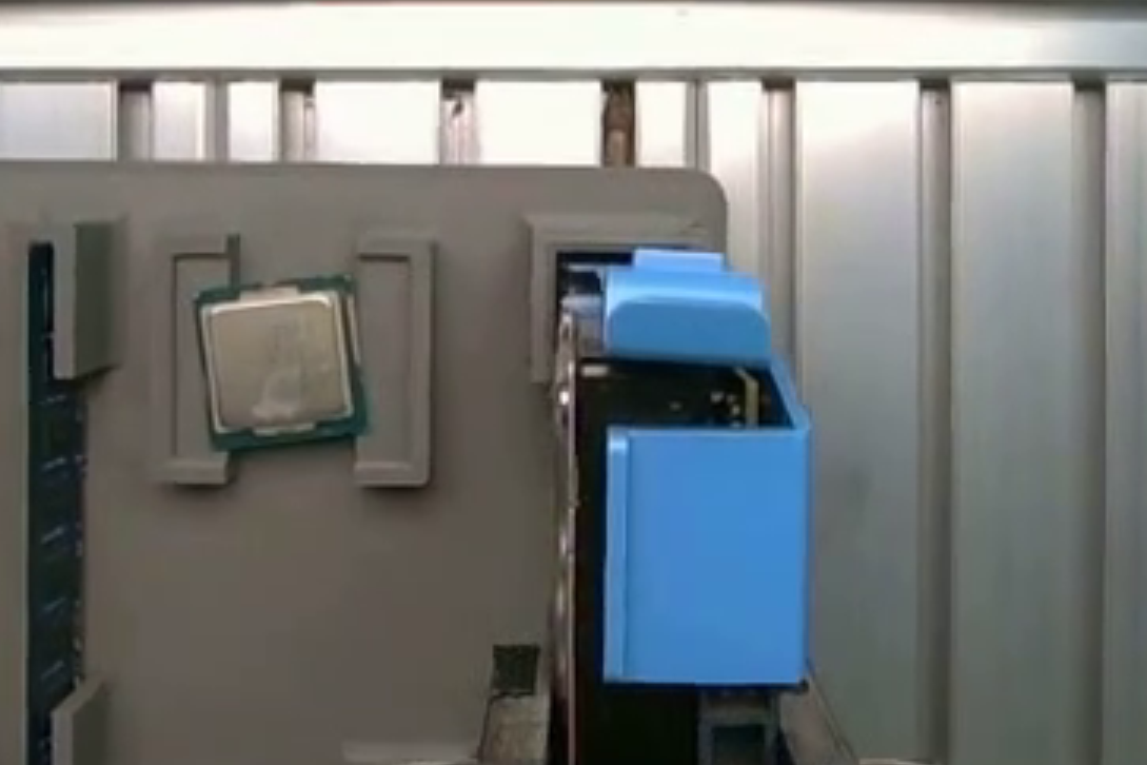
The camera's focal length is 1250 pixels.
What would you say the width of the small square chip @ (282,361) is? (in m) 0.037
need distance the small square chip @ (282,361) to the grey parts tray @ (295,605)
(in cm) 6.2
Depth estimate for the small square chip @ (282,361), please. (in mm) 290
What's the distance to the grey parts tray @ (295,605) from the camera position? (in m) 0.303
